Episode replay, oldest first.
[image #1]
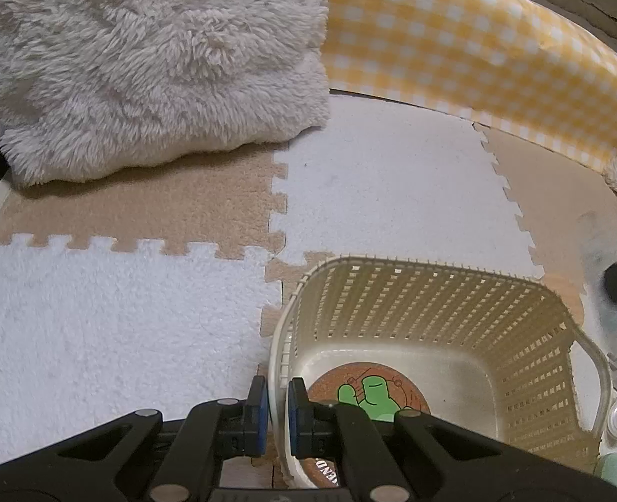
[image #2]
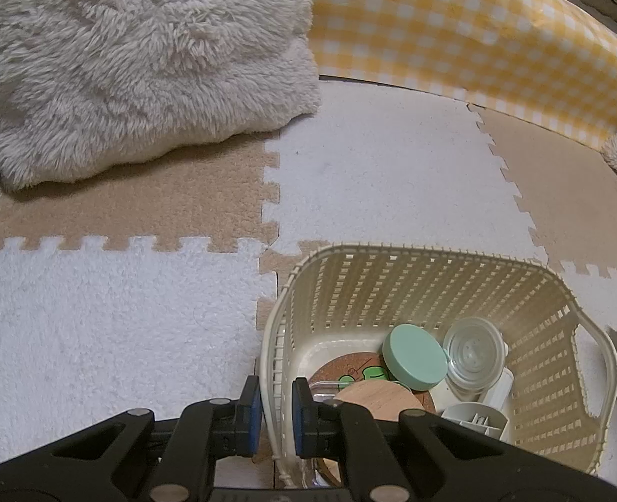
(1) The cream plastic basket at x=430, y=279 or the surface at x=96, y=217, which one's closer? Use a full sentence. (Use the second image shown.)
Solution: Of the surface at x=96, y=217 and the cream plastic basket at x=430, y=279, the one in front from the camera's view is the cream plastic basket at x=430, y=279.
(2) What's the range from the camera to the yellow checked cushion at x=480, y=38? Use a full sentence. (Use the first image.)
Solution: The yellow checked cushion at x=480, y=38 sits 38.3 centimeters from the camera.
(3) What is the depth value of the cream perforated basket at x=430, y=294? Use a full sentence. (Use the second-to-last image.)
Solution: Relative to the camera, the cream perforated basket at x=430, y=294 sits at a depth of 22.6 centimeters.
